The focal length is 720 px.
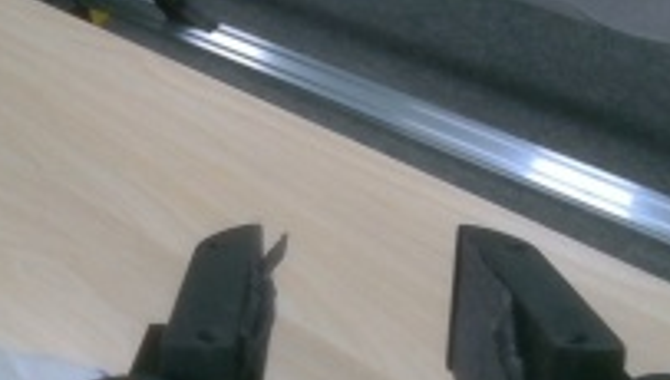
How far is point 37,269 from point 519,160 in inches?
38.42

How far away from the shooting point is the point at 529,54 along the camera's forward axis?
141.8 cm

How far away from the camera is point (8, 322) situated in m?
0.346

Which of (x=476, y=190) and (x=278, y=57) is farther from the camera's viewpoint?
(x=278, y=57)

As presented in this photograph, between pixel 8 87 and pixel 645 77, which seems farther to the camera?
pixel 645 77

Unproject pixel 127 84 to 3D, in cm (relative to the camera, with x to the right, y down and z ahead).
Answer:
(-13.4, -6.7, 45.8)

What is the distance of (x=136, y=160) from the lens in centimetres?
41.5

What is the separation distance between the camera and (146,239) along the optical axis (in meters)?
0.379

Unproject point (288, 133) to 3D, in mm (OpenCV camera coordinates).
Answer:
(-28, -33, 428)

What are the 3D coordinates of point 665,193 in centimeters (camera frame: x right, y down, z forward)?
(53.3, 0.7, 119.5)

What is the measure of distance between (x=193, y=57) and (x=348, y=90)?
0.314 metres

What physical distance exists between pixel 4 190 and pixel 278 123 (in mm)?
164

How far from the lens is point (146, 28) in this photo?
1469 millimetres

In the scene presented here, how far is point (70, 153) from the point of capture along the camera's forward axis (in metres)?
0.419

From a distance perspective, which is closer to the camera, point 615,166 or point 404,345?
point 404,345

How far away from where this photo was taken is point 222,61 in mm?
1388

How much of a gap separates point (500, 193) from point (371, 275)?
34.62 inches

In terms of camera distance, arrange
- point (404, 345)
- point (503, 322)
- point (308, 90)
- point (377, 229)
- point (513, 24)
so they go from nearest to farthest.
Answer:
point (503, 322) < point (404, 345) < point (377, 229) < point (308, 90) < point (513, 24)

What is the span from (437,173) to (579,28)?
0.484 meters

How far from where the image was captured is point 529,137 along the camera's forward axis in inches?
50.44

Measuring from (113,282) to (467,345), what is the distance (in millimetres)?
296

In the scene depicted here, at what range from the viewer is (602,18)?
1486 millimetres

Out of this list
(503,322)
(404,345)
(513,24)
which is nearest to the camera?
(503,322)
